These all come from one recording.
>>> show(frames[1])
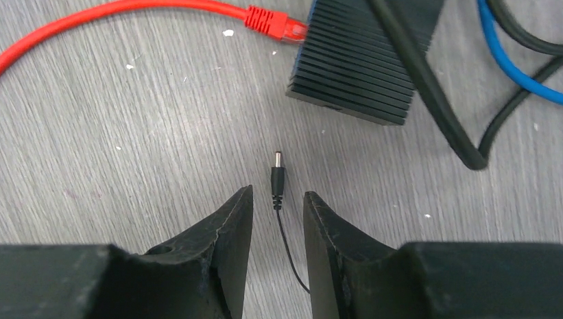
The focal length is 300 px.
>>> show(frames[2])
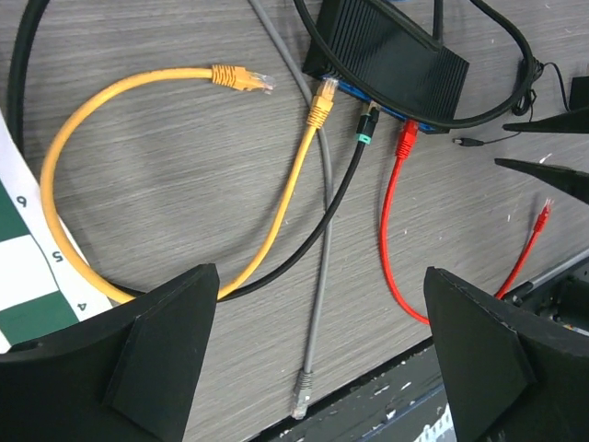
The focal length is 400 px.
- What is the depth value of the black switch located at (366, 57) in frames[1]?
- 16 cm.
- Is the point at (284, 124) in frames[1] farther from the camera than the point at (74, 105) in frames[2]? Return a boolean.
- False
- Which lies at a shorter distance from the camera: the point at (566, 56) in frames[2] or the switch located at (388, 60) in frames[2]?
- The switch located at (388, 60) in frames[2].
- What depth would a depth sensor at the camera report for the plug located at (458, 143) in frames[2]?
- 38 cm.
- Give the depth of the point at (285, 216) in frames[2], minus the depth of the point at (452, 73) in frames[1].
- 13 cm.
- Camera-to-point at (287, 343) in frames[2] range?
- 34 cm.
